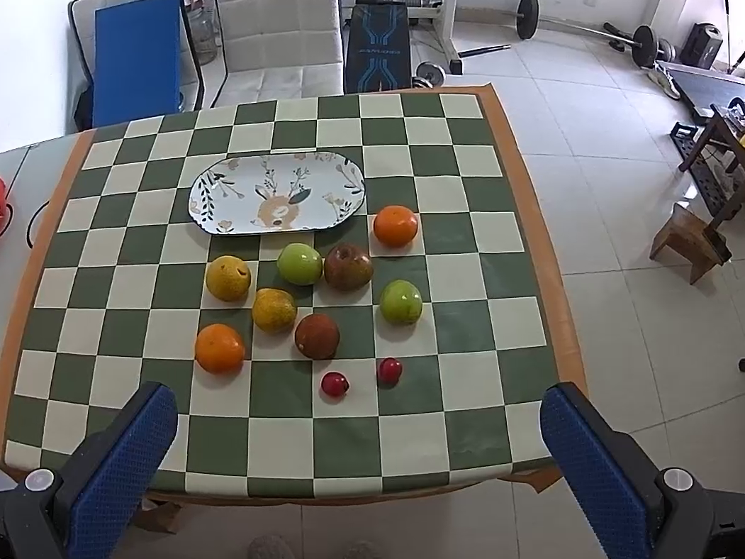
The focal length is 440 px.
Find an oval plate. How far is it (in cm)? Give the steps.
Pixel: (273, 192)
Opposite edges: (189, 197), (363, 188)
Size in pixels = sqrt((363 - 189)^2 + (197 - 188)^2) = 174 px
True size ≈ 27.4 cm
Distance from the camera = focal length * true size / size in pixels = 440 * 27.4 / 174 = 69.3 cm
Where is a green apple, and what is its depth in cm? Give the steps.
Pixel: (300, 262)
Opposite edges: (277, 263), (322, 263)
Size in pixels = 322 - 277 = 45 px
True size ≈ 5.8 cm
Distance from the camera = focal length * true size / size in pixels = 440 * 5.8 / 45 = 56.7 cm
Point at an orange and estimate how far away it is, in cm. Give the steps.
Pixel: (221, 352)
Opposite edges: (219, 323), (219, 373)
Size in pixels = 373 - 323 = 50 px
True size ≈ 6.1 cm
Distance from the camera = focal length * true size / size in pixels = 440 * 6.1 / 50 = 53.7 cm
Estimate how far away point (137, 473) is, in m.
0.090
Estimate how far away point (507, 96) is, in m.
1.945
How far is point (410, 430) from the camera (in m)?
0.490
